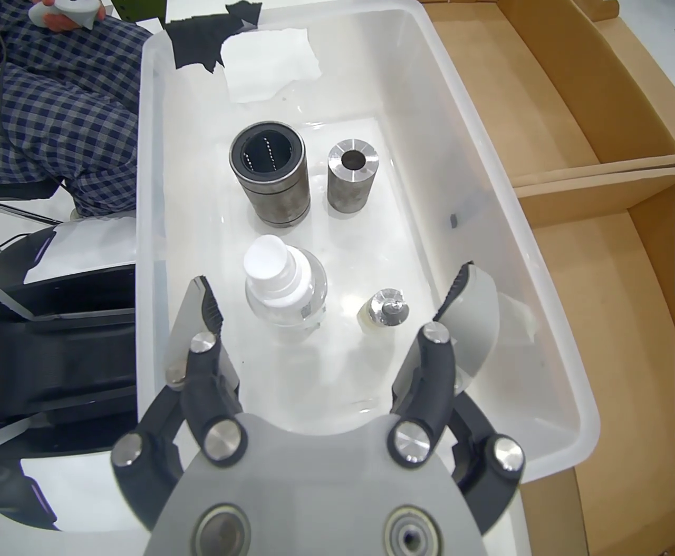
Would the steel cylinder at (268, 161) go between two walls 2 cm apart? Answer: No.
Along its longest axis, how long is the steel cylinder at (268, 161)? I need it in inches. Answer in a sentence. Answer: The longest side of the steel cylinder at (268, 161) is approximately 3.1 in.
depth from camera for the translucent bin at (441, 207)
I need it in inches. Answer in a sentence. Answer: In camera coordinates, the translucent bin at (441, 207) has a depth of 7.2 in.
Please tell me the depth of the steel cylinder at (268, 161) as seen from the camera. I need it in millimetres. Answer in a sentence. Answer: Seen from the camera, the steel cylinder at (268, 161) lies at a depth of 196 mm.
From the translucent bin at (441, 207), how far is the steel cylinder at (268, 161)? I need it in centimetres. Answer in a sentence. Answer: A straight line from the translucent bin at (441, 207) to the steel cylinder at (268, 161) would be 13.7 cm long.
